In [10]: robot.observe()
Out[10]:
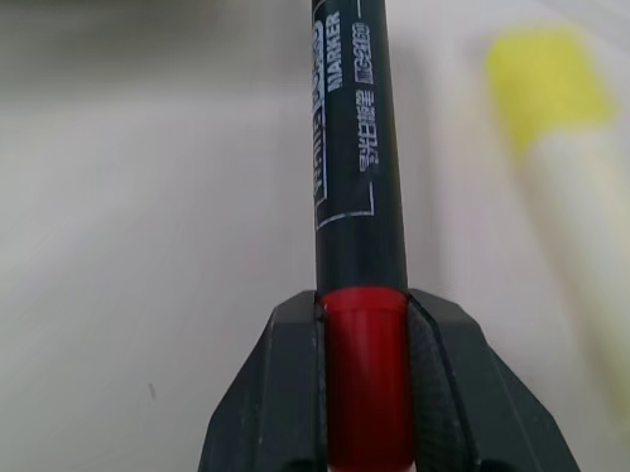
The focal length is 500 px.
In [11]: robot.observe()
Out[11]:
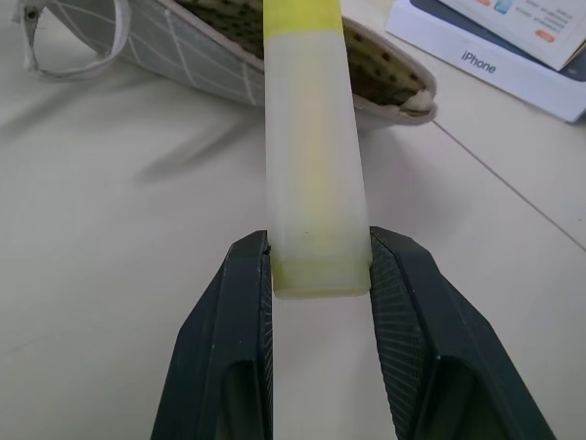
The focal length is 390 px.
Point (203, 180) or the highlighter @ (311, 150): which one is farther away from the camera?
Point (203, 180).
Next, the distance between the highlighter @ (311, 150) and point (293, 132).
Approx. 0.7 cm.
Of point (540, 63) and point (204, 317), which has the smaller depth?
Point (204, 317).
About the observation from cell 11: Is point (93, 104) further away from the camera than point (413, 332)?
Yes.
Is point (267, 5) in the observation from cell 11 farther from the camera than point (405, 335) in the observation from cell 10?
Yes.
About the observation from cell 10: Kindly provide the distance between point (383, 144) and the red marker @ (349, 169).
Approx. 1.0 cm.
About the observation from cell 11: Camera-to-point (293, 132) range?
Approx. 9.7 cm.
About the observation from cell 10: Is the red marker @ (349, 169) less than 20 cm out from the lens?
Yes.
